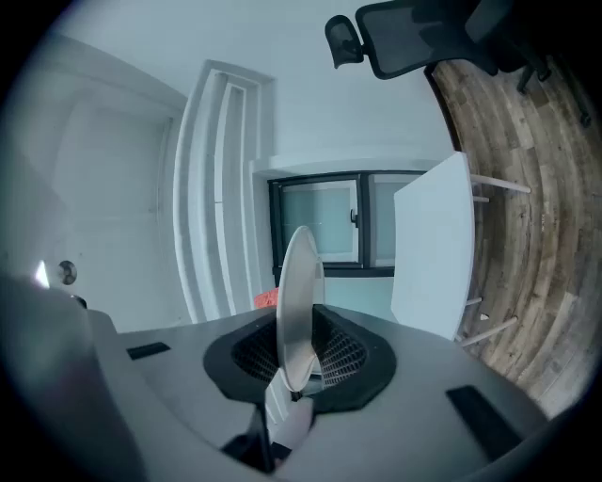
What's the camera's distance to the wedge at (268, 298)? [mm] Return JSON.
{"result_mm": 132}
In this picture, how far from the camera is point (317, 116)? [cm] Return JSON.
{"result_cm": 88.3}
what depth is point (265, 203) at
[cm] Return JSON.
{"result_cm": 126.7}
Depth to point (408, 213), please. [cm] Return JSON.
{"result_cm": 62.9}
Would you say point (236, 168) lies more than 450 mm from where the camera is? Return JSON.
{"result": true}
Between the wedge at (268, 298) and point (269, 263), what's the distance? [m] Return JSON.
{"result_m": 1.251}
